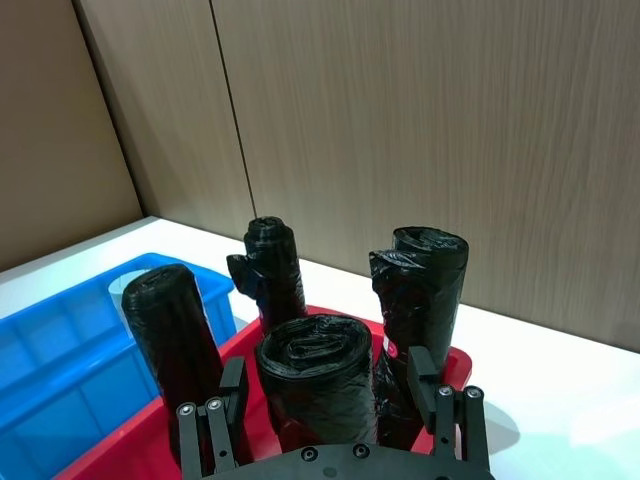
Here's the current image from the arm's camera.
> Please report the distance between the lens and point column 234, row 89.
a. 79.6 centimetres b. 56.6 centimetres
b
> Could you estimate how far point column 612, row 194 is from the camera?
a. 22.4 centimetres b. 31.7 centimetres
b
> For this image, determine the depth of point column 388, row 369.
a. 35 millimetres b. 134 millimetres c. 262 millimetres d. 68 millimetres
c
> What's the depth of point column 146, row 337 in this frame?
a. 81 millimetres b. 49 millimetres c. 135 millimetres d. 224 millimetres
d
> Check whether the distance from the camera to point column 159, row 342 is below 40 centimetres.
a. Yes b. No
a
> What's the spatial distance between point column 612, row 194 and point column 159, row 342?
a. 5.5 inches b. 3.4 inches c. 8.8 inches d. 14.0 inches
d
